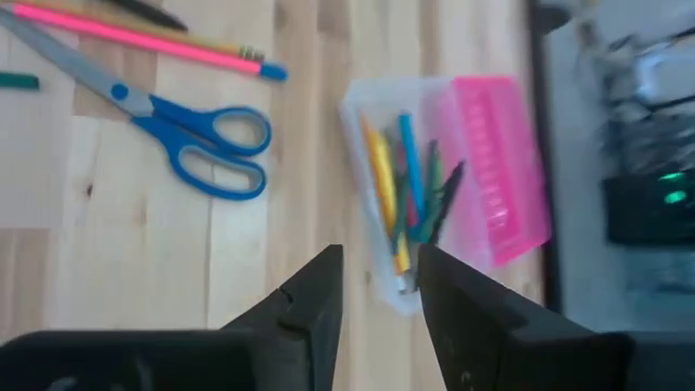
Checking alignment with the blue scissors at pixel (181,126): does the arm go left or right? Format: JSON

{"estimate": "left"}

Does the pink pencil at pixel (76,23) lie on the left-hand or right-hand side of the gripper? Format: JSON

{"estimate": "left"}

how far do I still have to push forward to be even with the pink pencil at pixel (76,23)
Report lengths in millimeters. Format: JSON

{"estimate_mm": 159}

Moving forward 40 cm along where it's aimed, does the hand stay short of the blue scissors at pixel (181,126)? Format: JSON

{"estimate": false}

